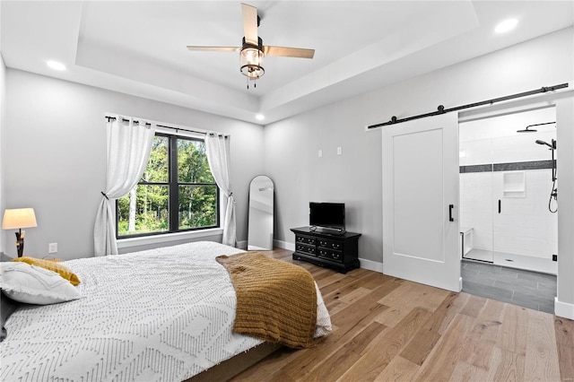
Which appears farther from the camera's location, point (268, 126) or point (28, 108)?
point (268, 126)

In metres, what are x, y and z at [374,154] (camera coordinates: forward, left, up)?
(3.86, -1.30, 0.54)

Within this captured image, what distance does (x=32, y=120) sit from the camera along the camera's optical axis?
3119mm

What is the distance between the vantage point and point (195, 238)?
4.55 meters

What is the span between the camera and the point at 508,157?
4.39 m

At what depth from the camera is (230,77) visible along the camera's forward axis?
3975mm

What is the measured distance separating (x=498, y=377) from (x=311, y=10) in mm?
3267

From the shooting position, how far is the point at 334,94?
3992mm

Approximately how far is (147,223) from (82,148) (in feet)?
4.57

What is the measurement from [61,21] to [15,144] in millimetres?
1710

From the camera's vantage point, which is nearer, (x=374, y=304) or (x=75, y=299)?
(x=75, y=299)

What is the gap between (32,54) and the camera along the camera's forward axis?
2.71 metres

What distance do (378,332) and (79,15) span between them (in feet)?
12.0

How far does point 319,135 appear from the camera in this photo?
15.1ft

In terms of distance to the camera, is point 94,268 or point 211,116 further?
point 211,116

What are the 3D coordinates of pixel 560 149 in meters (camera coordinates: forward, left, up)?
(2.43, -2.56, 0.39)

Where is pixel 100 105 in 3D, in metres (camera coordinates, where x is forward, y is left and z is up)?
(3.59, 2.59, 1.18)

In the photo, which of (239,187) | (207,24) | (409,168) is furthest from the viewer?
(239,187)

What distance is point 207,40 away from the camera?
9.84ft

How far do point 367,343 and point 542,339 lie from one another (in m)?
1.38

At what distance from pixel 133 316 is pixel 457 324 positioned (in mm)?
2551

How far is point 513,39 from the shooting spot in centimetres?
262

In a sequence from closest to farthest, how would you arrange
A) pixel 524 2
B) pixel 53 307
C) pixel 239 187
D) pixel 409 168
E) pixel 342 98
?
pixel 53 307, pixel 524 2, pixel 409 168, pixel 342 98, pixel 239 187
